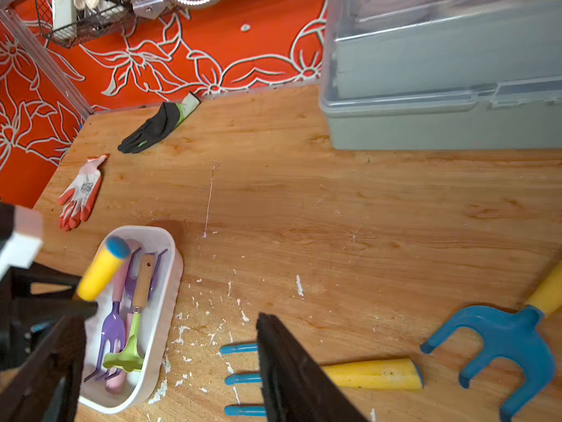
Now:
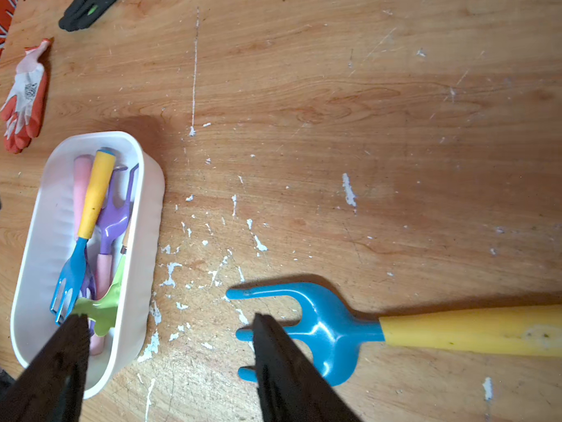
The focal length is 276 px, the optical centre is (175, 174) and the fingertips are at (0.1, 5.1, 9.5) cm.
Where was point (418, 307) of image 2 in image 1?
[335, 362]
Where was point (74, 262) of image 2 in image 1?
[115, 322]
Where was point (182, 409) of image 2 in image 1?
out of view
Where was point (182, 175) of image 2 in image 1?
[195, 263]
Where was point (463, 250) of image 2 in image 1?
[359, 328]
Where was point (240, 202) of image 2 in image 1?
[233, 286]
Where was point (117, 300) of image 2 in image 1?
[137, 350]
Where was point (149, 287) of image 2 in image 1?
[164, 343]
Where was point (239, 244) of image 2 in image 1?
[230, 315]
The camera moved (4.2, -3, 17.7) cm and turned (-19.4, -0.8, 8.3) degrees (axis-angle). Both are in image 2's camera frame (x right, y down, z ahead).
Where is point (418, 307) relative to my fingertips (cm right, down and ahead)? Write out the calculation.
Match in image 1: (335, 362)
Lens distortion: small
Corrected for the turn = (335, 362) rotated by (19.4, 0.8, -8.3) degrees = (334, 228)
Parallax in x = 334 − 418 = -84 px
Pixels from centre = 334 − 175 = 159 px
Depth = (focal length × move right − pixels from centre × move ahead) ÷ parallax = (276 × 4.2 − 159 × 17.7) ÷ (-84) = (1159.2 − 2814.3) ÷ (-84) = -1655.1 ÷ (-84) = 19.7 cm
Right of the camera ≈ 17.4 cm
Down from the camera ≈ 8.9 cm
From the fingertips = (right, down, depth) − fingertips = (17.4, 8.9, 19.7) − (0.1, 5.1, 9.5) = (17.3, 3.8, 10.2) cm
Between the fingers? no
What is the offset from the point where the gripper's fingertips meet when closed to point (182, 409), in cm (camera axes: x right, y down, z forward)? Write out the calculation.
Match in image 1: out of view, so can't triangulate
Estimated depth ≈ 26.6 cm
Right of the camera ≈ 0.7 cm
Down from the camera ≈ 21.1 cm
From the fingertips = (right, down, depth) − fingertips = (0.7, 21.1, 26.6) − (0.1, 5.1, 9.5) = (0.6, 16.0, 17.1) cm
Between the fingers? no
